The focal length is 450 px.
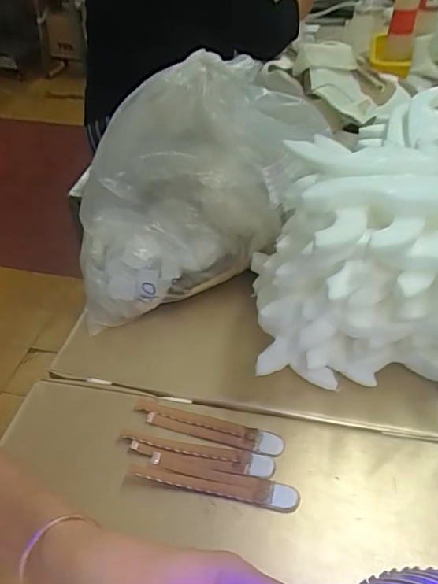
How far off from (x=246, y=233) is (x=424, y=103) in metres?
0.29

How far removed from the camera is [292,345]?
476 millimetres

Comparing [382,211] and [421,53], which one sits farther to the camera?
[421,53]

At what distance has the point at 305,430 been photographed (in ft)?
1.45

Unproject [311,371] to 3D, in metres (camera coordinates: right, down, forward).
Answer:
(0.099, 0.088, 0.482)

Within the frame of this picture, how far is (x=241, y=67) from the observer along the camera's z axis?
1.698ft

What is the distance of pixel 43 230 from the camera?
219.0cm

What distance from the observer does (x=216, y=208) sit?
0.56m

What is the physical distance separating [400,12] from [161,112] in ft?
2.92

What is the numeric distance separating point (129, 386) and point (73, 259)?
68.35 inches

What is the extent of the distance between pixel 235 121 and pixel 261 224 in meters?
0.11

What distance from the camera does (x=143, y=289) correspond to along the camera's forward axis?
54.5 centimetres

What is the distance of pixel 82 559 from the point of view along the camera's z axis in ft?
0.59

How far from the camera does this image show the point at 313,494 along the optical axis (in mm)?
381

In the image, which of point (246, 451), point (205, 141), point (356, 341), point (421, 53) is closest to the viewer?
point (246, 451)

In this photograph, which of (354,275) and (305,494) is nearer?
(305,494)

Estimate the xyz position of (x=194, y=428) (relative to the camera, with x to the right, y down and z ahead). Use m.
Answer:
(-0.025, 0.139, 0.437)

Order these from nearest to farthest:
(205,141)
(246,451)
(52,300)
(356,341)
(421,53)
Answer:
(246,451) → (356,341) → (205,141) → (421,53) → (52,300)

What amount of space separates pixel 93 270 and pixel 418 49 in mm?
871

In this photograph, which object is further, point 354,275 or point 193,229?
point 193,229

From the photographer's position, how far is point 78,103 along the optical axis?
259.1 centimetres

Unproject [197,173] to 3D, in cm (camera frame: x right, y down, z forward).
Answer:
(-2.5, -12.1, 54.5)

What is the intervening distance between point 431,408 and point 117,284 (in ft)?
1.23
